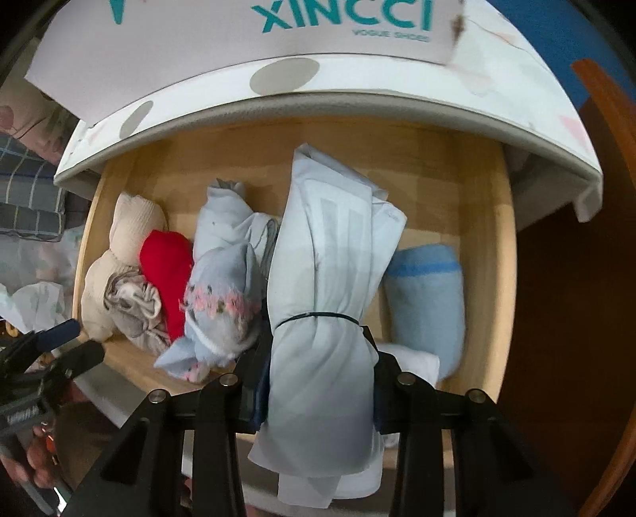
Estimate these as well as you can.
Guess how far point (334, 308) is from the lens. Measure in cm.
Roughly 10 centimeters
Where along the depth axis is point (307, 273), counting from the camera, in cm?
Roughly 10 centimeters
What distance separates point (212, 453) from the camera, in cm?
Roughly 5 centimeters
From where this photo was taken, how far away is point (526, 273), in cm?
Roughly 23 centimeters
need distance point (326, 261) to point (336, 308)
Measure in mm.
Roughly 19 millimeters
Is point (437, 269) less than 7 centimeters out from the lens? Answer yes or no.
No
